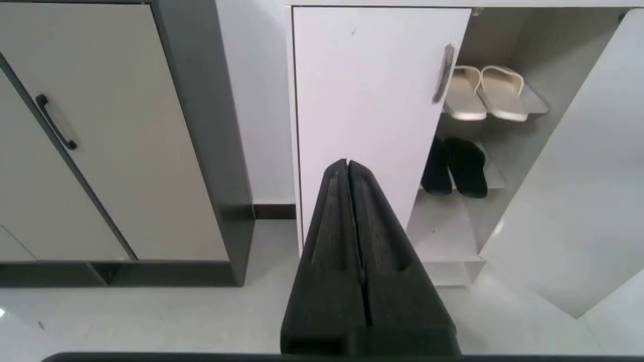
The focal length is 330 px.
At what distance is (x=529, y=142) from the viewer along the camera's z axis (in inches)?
26.51

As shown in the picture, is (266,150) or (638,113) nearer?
(638,113)

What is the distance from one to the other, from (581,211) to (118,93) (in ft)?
2.85

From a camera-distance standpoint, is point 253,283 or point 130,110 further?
point 253,283

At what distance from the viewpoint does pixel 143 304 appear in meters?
0.91

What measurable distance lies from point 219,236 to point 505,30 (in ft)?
2.64

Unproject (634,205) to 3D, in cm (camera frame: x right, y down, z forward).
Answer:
(56.9, 3.5, 59.1)

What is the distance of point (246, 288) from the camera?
3.101ft

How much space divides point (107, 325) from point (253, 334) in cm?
39.1

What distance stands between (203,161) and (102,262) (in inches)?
18.81

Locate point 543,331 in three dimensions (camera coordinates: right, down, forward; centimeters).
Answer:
(59.9, 39.0, 87.3)

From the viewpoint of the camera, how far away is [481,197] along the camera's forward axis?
2.381 feet

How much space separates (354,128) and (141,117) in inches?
14.45

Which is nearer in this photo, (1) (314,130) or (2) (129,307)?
(1) (314,130)

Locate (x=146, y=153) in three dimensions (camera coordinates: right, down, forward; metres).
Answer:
(-0.327, -0.061, 0.611)

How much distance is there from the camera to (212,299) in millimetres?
922

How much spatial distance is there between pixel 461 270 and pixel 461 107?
53.6cm

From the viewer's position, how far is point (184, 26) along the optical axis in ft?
1.73

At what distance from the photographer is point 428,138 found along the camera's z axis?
1.923 feet

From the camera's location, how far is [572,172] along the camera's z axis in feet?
2.02

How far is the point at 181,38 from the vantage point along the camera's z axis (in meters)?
0.52
